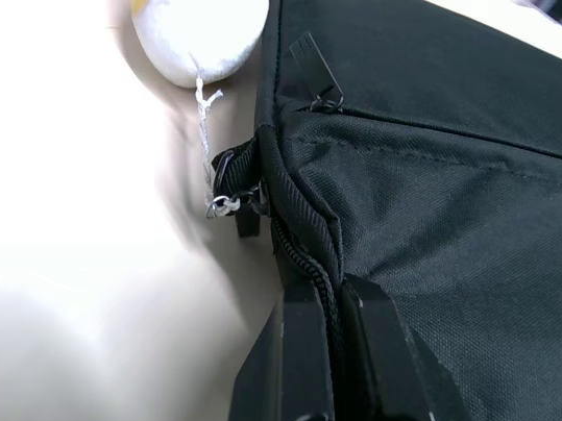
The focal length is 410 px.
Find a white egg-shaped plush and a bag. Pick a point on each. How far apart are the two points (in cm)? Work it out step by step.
White egg-shaped plush: pixel (191, 39), depth ≈ 15.4 cm
Bag: pixel (458, 184), depth ≈ 13.2 cm
Difference across the image ≈ 10.9 cm
Depth difference = 15.4 - 13.2 = 2.2 cm
Straight-line distance = √(difference across the image² + depth difference²) = √(10.9² + 2.2²) = 11.1 cm
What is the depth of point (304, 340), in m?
0.068
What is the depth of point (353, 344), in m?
0.070
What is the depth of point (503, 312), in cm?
11.4
